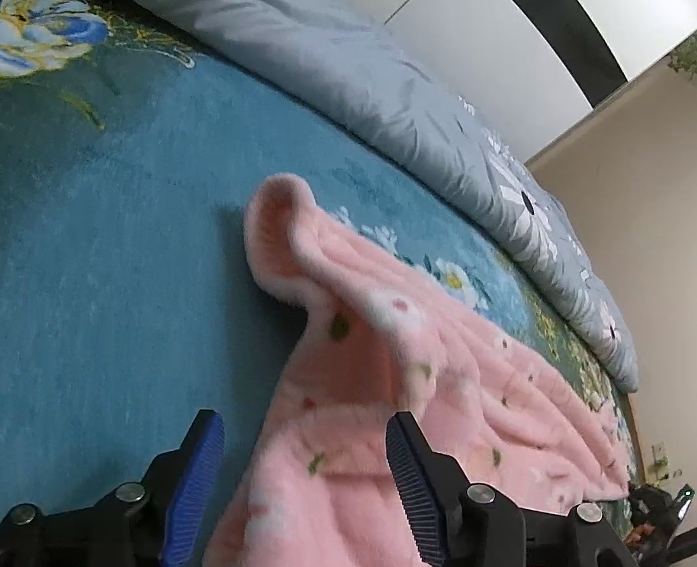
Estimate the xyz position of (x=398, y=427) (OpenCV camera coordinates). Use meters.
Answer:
(0.015, 0.041, 0.107)

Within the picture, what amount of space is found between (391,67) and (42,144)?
1.731ft

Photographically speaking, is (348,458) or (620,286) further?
(620,286)

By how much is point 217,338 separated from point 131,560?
5.79 inches

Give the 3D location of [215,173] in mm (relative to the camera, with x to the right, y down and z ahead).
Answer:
(-93, -80, 256)

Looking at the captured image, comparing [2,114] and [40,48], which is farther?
[40,48]

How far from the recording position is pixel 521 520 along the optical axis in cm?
6.4

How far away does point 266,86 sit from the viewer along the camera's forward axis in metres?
0.382

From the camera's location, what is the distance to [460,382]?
7.52 inches

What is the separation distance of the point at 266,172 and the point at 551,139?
6.382 ft

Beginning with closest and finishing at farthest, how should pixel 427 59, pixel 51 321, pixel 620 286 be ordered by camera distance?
pixel 51 321 → pixel 427 59 → pixel 620 286

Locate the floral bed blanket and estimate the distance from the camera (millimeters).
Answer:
[93,276], 156 millimeters

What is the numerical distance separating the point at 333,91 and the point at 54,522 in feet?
1.479

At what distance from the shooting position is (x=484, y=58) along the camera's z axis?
1.442 metres

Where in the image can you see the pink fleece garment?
[382, 414]

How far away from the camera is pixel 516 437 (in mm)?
298

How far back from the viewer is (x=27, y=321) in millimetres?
122

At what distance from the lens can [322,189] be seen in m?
0.341

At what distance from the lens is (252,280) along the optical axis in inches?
8.89
